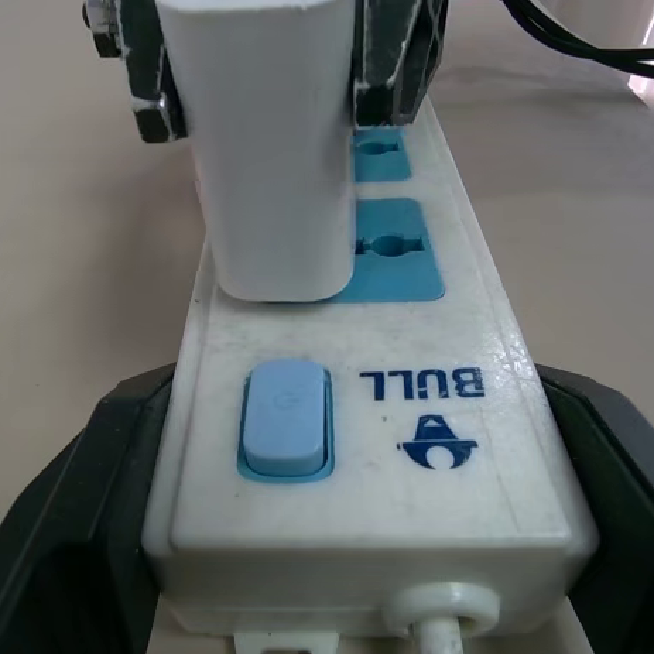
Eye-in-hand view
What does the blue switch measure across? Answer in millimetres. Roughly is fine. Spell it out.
Twelve millimetres.

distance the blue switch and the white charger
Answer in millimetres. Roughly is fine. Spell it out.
Thirty-five millimetres.

